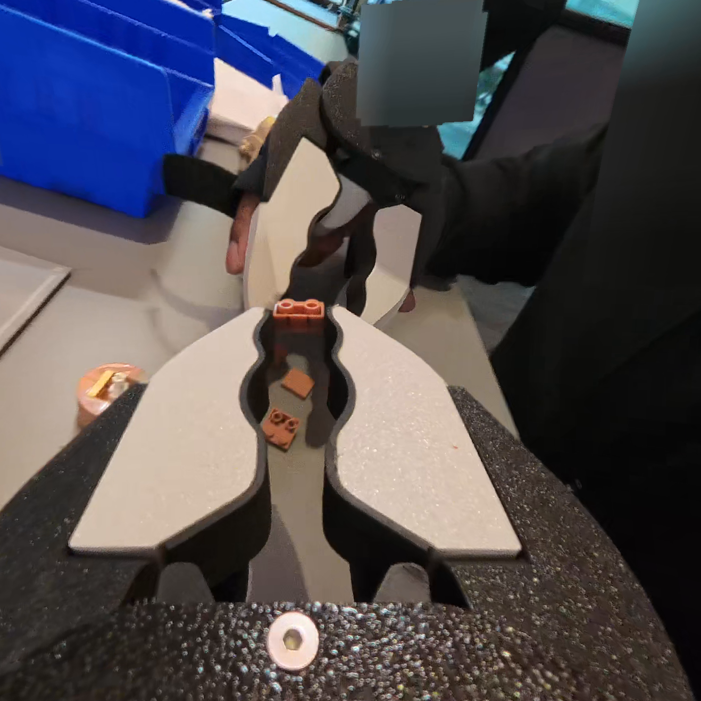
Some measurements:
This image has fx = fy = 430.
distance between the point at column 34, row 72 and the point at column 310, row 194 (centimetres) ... 17.8
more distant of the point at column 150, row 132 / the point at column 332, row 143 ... point at column 150, row 132
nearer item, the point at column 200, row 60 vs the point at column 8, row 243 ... point at column 8, row 243
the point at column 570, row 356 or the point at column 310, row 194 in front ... point at column 310, row 194
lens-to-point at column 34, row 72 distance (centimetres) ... 21.4
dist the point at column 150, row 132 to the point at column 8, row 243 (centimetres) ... 10.6
